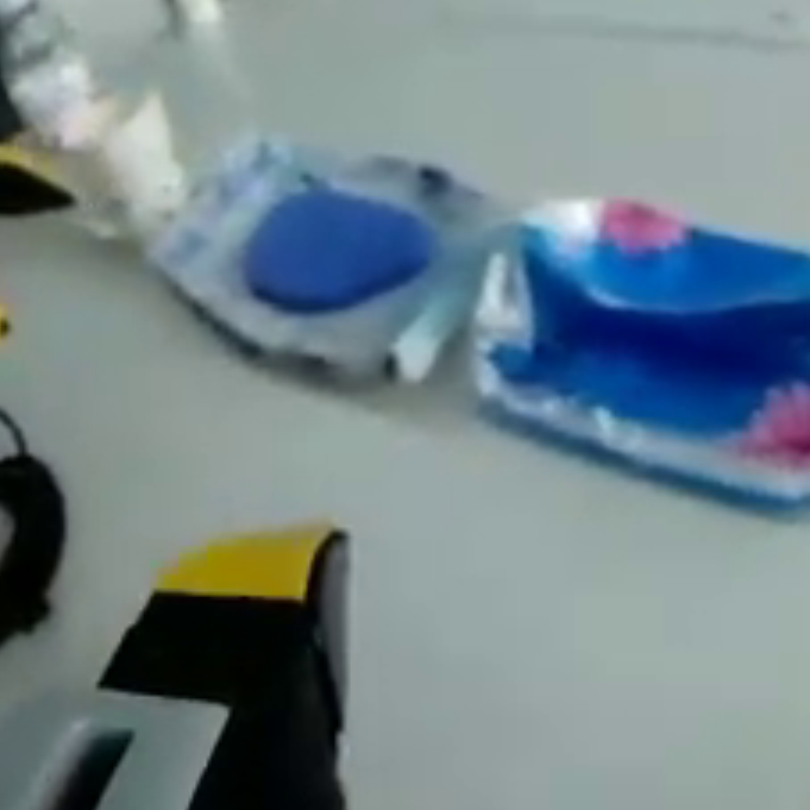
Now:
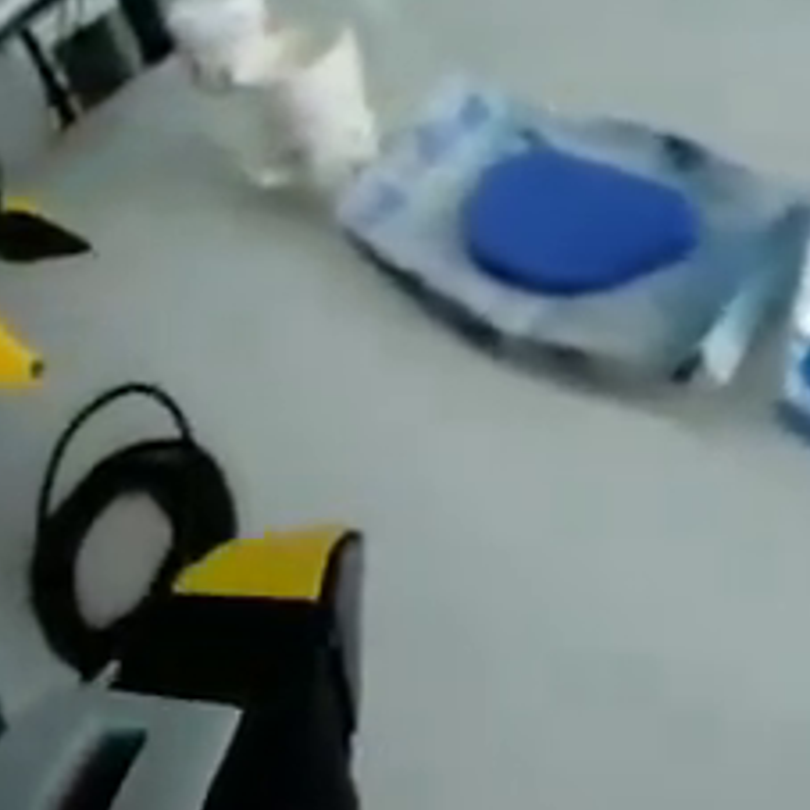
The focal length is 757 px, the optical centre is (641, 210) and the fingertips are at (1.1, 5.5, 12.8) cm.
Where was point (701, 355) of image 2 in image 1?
[396, 354]
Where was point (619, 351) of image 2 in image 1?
[348, 357]
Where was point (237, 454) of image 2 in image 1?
[66, 467]
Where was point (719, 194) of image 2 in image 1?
[451, 217]
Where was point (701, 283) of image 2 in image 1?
[424, 296]
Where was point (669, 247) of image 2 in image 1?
[403, 267]
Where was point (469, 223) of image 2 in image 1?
[250, 257]
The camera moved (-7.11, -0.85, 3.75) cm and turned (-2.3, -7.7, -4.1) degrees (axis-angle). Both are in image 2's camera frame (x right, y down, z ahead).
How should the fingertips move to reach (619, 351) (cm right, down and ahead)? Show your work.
In image 1: (348, 357)
Lens distortion: too large to triangulate
Estimated depth ≈ 24.4 cm
Right of the camera = (x - centre x) * depth / focal length = (619 - 641) * 24.4 / 757 = -0.7 cm
Down from the camera = (y - centre y) * depth / focal length = (351 - 210) * 24.4 / 757 = 4.5 cm
Offset = (right, down, depth) - fingertips = (-0.7, 4.5, 24.4) - (1.1, 5.5, 12.8) = (-1.8, -1.0, 11.6) cm
Between the fingers? no
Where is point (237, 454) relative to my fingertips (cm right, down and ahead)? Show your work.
In image 1: (66, 467)
Lens distortion: too large to triangulate
Estimated depth ≈ 25.0 cm
Right of the camera ≈ -15.6 cm
Down from the camera ≈ 9.4 cm
Offset = (right, down, depth) - fingertips = (-15.6, 9.4, 25.0) - (1.1, 5.5, 12.8) = (-16.7, 3.9, 12.2) cm
Between the fingers? no
